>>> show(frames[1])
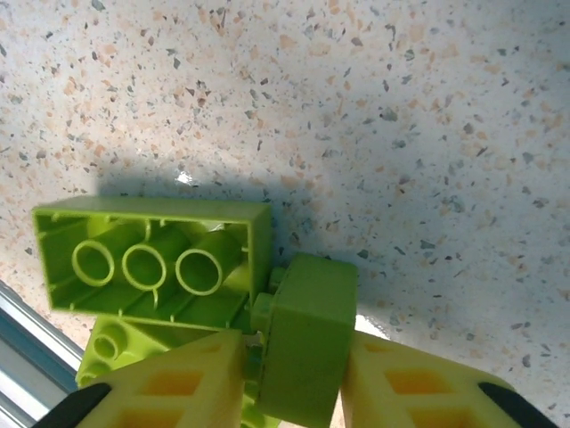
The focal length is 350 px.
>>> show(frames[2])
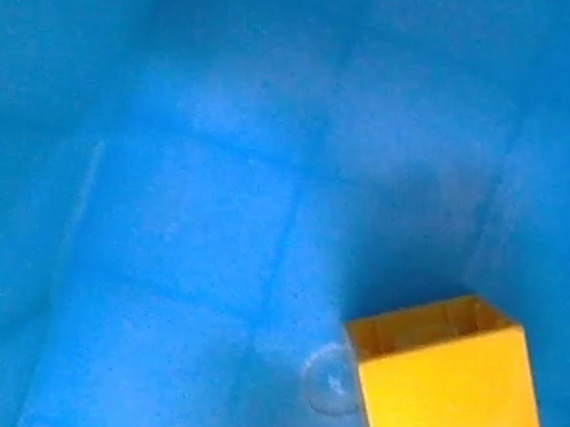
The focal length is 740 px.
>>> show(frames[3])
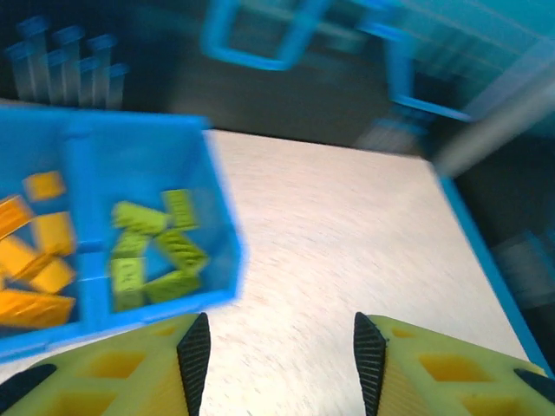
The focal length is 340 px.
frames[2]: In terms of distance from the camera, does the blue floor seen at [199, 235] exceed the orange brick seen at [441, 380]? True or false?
True.
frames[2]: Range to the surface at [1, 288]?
About 0.133m.
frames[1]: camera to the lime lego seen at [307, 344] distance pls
About 0.080m.
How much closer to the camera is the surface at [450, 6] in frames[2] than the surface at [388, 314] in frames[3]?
0.402m.
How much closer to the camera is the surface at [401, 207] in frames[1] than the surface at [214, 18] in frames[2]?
0.062m.
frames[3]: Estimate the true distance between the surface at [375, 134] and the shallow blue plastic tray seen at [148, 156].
About 0.491m.
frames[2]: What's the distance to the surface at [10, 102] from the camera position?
About 0.112m.
